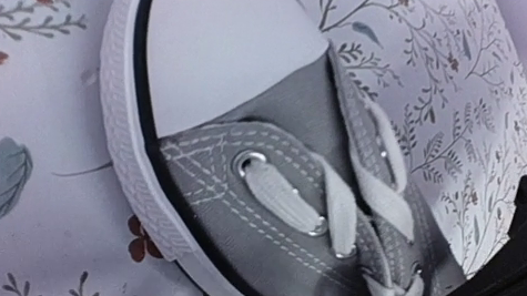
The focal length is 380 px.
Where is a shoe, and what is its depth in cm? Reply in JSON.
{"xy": [262, 171], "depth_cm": 10.2}
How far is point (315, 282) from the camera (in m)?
0.12
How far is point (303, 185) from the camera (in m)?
0.11
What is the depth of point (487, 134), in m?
0.33
